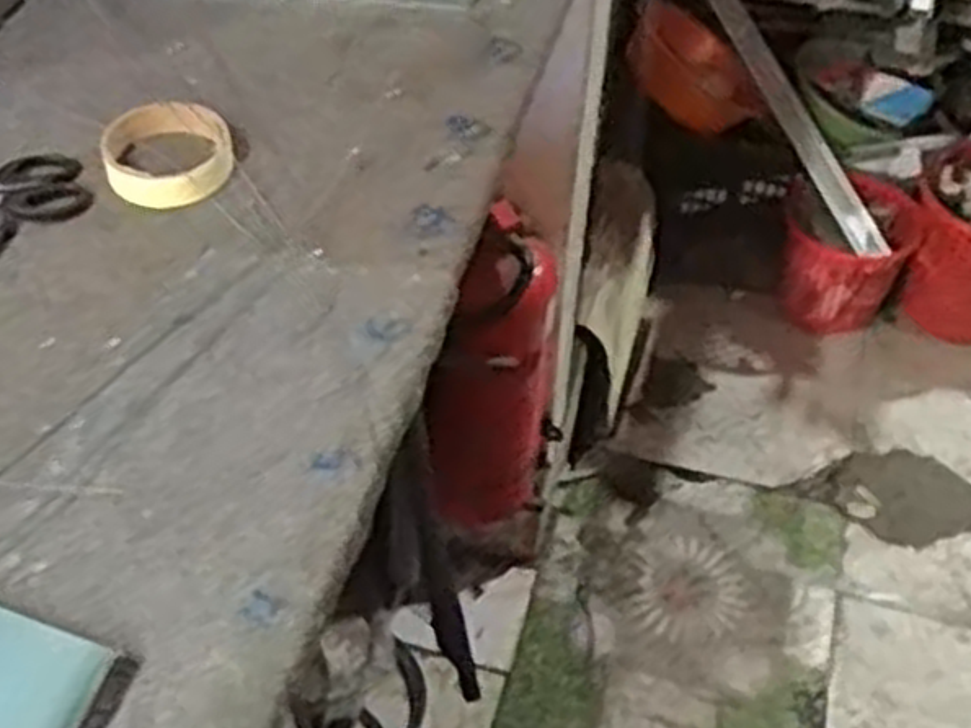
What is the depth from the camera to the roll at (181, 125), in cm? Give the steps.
Edge pixels: (98, 155), (237, 155)
Physical size across the view ≈ 9.6 cm
Size in the image = 237 − 98 = 139 px
Focal length ≈ 1230 px
Distance = focal length × physical size / size in the image = 1230 × 9.6 / 139 = 84.9 cm
